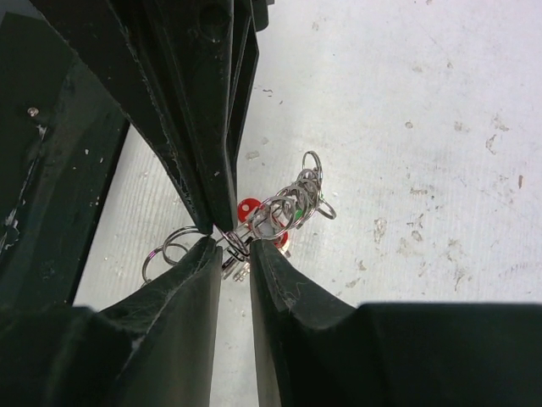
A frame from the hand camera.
pixel (x=131, y=302) camera distance (centimeters)	8.1
deeper of pixel (x=284, y=37) and pixel (x=47, y=209)	pixel (x=284, y=37)
depth of pixel (x=150, y=122) (centimeters)	10.8
